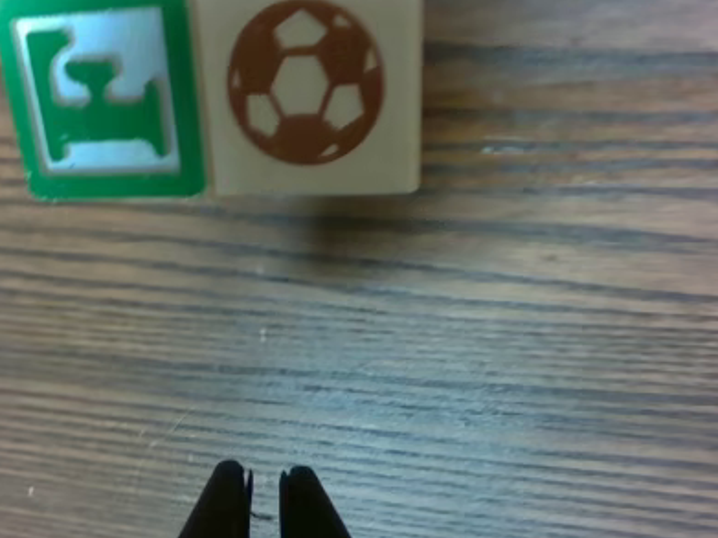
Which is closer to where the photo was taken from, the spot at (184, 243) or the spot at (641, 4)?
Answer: The spot at (641, 4) is closer to the camera.
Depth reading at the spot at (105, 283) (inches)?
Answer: Somewhere near 5.0 inches.
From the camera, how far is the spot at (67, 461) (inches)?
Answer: The camera is 5.8 inches from the spot at (67, 461).
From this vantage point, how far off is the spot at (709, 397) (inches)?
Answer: Somewhere near 4.9 inches.
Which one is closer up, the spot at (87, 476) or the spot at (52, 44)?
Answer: The closer one is the spot at (52, 44).
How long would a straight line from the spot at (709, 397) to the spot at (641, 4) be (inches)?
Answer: Just about 3.0 inches.
